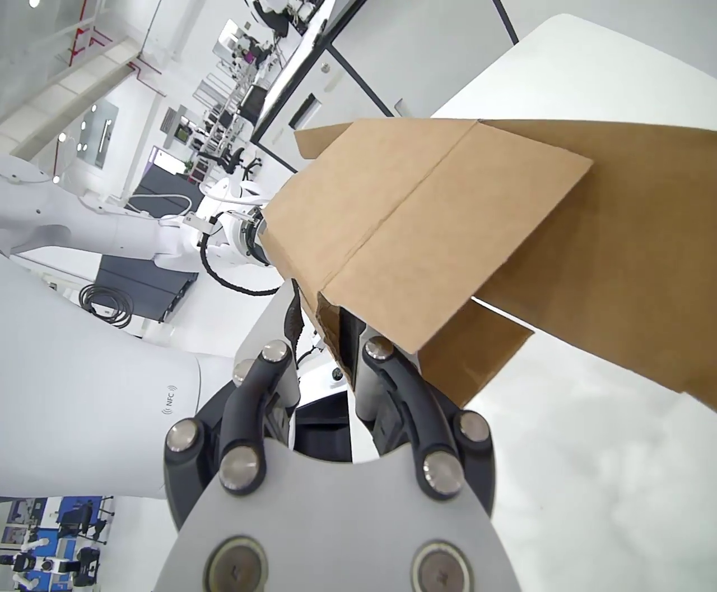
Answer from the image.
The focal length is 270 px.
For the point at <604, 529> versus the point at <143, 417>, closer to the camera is the point at <604, 529>.
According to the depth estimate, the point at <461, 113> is 48cm from the camera.
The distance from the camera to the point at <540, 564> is 21cm.
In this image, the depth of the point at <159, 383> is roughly 36cm.
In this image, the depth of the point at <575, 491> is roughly 21cm.
